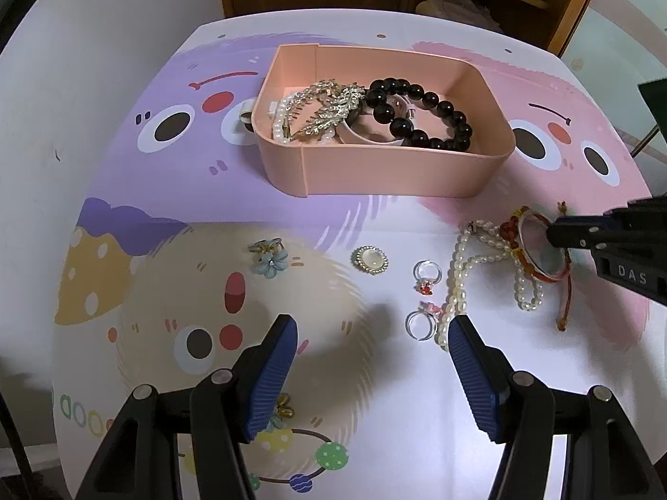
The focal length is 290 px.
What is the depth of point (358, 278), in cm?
17.2
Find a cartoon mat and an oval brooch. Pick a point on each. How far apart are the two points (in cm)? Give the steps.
Cartoon mat: at (182, 163), depth ≈ 19.7 cm
Oval brooch: at (369, 260), depth ≈ 17.7 cm
Gap across the image ≈ 17.3 cm
Depth gap = 19.7 − 17.7 = 2.0 cm
Distance = √(gap across the image² + depth gap²) = √(17.3² + 2.0²) = 17.4 cm
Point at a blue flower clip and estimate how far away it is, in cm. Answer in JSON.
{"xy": [270, 257], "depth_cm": 17.2}
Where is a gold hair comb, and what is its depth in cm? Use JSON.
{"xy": [323, 109], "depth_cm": 19.6}
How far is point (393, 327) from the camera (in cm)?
16.2
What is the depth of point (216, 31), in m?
0.30
